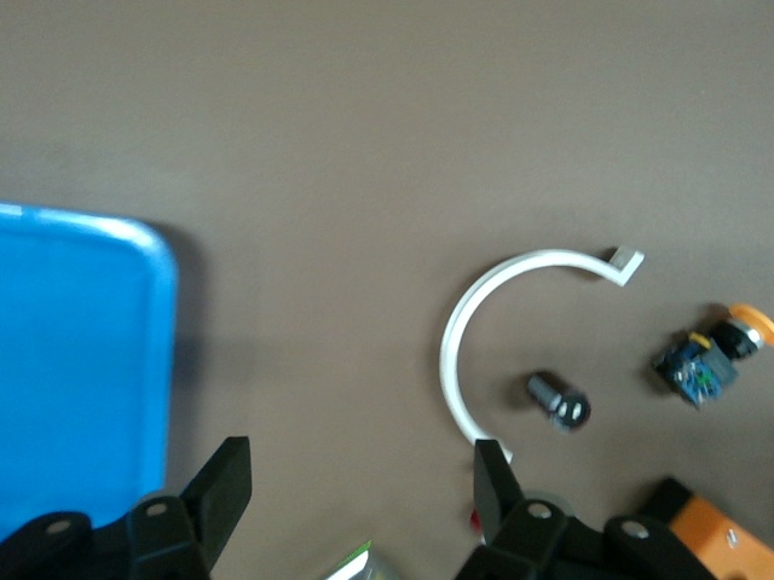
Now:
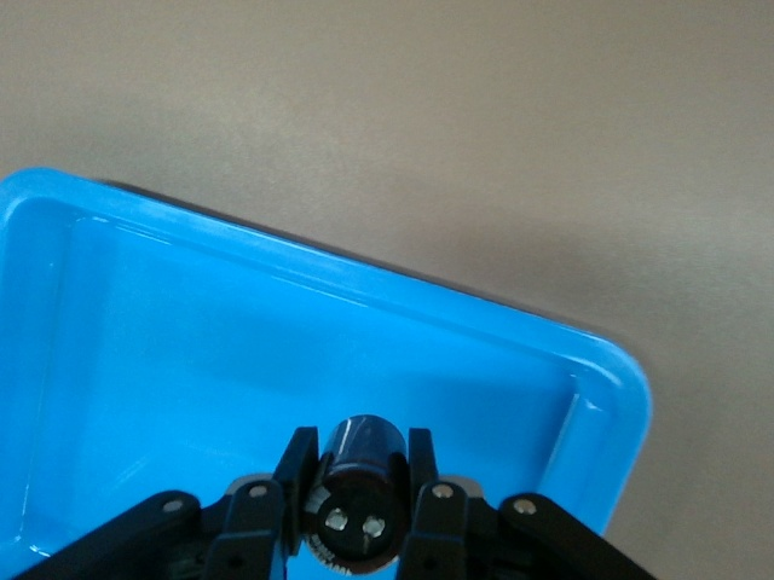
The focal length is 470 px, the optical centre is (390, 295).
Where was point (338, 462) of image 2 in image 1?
moved
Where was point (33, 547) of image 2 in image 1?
out of view
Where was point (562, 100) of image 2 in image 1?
[86, 66]
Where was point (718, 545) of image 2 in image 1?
[286, 364]
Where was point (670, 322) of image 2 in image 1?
[204, 209]
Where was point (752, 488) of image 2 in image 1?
[295, 317]
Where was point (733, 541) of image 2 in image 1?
[295, 358]
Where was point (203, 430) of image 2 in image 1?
out of view
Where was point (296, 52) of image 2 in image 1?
out of view
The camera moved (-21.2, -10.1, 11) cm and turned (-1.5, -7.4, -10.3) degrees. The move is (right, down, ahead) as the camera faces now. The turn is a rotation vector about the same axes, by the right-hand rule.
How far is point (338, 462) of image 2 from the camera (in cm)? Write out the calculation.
Same point in image 1: it moved, so can't triangulate
Depth ≈ 13.2 cm
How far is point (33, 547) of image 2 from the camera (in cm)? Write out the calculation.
Same point in image 1: out of view, so can't triangulate
Depth ≈ 28.9 cm
